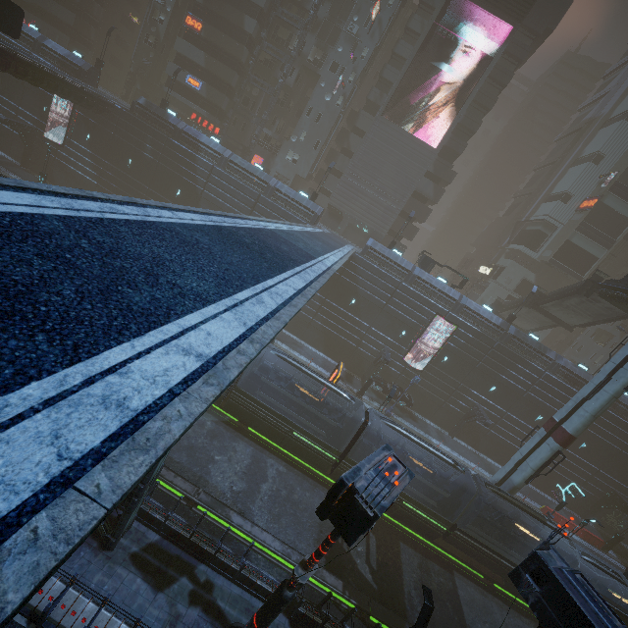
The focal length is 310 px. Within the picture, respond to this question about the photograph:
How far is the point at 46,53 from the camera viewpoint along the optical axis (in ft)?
114

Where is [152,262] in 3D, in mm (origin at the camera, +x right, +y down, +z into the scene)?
(-2721, -868, 5293)

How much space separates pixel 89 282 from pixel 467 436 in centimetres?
4169

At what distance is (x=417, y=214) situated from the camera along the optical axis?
44.8 meters

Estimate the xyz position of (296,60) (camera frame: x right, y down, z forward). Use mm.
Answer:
(-2270, -33524, 41500)

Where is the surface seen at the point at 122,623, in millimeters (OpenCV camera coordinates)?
(-5923, 9559, 9695)

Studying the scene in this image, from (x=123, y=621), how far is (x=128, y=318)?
11.8 meters

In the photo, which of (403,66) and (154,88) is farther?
(154,88)

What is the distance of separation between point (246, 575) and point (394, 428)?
37.0 feet

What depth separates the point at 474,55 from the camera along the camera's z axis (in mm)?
50469

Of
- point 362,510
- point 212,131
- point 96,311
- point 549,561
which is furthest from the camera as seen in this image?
point 212,131

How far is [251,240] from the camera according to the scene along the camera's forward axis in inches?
426

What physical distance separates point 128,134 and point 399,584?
4691 cm

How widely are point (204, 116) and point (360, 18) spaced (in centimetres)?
2349

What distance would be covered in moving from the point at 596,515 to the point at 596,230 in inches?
1438

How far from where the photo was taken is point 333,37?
40312 millimetres

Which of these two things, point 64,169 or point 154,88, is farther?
point 154,88

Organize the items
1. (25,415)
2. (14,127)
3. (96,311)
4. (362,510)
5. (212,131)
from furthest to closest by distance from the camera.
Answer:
(212,131) → (14,127) → (362,510) → (96,311) → (25,415)

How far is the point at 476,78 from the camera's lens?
174ft

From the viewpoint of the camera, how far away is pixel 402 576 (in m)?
18.5

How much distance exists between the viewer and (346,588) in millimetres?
15445

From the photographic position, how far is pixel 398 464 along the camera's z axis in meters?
8.67

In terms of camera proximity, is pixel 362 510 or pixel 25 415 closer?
pixel 25 415
